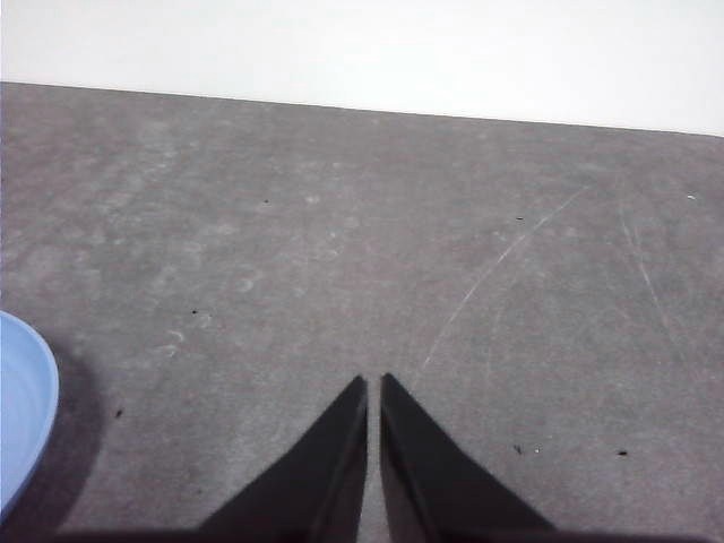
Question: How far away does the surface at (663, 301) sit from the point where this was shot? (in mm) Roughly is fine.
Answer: 366 mm

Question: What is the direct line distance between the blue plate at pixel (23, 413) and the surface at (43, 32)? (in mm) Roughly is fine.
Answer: 608 mm

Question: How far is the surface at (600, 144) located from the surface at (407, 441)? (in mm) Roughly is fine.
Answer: 641 mm

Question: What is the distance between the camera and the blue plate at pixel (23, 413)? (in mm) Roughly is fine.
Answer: 243 mm

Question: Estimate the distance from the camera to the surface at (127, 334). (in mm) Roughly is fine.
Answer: 298 mm

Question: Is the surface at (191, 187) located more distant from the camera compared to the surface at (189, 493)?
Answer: yes

